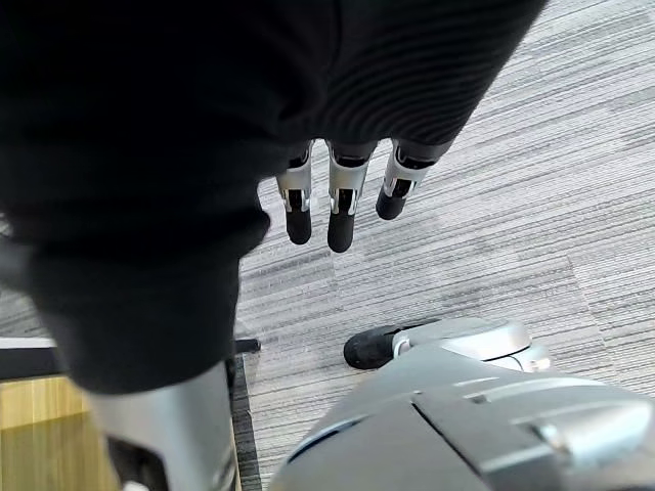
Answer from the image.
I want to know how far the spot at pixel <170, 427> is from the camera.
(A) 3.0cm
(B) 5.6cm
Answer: B
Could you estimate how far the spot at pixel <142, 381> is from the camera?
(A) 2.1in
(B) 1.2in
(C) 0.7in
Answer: A
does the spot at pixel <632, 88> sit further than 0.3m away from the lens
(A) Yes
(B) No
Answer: A
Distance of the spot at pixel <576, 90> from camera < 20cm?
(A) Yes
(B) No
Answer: B
